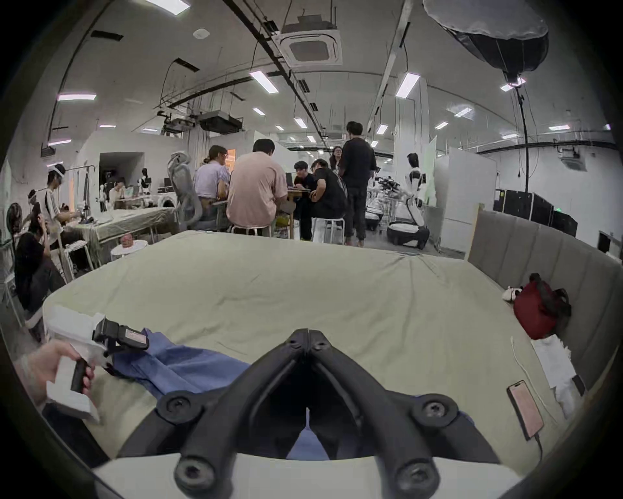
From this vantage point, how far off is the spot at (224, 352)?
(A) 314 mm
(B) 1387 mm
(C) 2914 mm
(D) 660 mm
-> A
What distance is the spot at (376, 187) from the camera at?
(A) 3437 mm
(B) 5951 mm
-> A
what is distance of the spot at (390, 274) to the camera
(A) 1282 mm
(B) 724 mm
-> B
